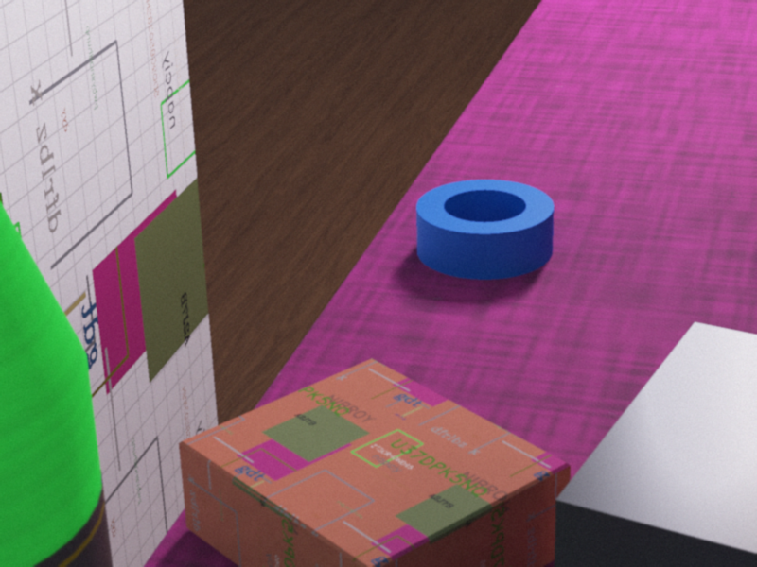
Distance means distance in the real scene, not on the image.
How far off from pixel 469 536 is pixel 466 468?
0.078ft

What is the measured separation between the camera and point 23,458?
25.2 cm

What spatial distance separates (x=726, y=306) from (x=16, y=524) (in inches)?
14.96

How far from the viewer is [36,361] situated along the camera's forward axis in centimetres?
25.5

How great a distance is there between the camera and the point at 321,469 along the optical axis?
0.440 meters

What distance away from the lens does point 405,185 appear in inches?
118.79

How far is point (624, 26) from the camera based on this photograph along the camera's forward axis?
2.932 feet

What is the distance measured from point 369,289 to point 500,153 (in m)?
0.147

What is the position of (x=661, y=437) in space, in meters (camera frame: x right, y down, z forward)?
(0.061, 0.033, 0.351)

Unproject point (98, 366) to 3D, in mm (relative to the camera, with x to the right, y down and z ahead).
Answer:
(-207, 61, 1200)

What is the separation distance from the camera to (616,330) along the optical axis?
1.879ft

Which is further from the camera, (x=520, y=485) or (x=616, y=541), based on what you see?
(x=520, y=485)

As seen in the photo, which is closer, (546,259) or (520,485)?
(520,485)

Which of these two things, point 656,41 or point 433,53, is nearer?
point 656,41

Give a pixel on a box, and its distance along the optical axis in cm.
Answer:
(370, 481), 43.4 cm

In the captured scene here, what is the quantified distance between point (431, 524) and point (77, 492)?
0.540 feet

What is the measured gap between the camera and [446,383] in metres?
0.542

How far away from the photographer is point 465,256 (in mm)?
610
